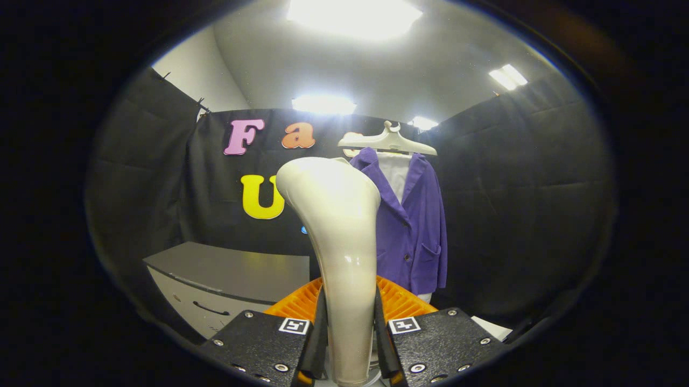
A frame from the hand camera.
Prompt: Tell me the distance from the viewpoint to the grey cabinet at column 226, row 279. (in meters)
Response: 0.323 m

Prompt: Has the surface at column 248, row 258 got more than 1 m of space between it and the camera? Reply YES or NO.
Response: NO

Prompt: Can you tell how far the cream-white garment steamer at column 336, row 226 is from the camera (meters)?
Response: 0.111 m

Prompt: What's the spatial distance between the grey cabinet at column 226, row 279 and the cream-white garment steamer at column 336, row 226 (meters)?
Response: 0.431 m

Prompt: The surface at column 254, row 123 vs the surface at column 438, row 250: is the first one nearer the camera? Reply YES or NO.
Response: NO

Prompt: If you measured from the camera, would the surface at column 218, row 182 or the purple jacket at column 413, row 226 be closer?
Response: the purple jacket at column 413, row 226

